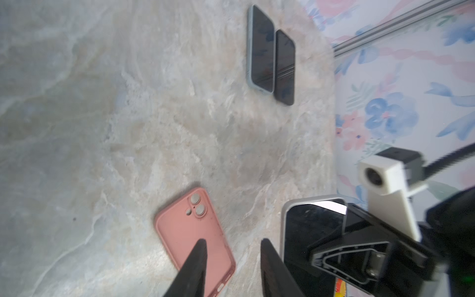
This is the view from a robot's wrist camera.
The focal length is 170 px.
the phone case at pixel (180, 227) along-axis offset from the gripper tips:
0.093 m
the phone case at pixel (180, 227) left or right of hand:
left
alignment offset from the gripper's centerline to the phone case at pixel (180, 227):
left 0.067 m, down 0.092 m
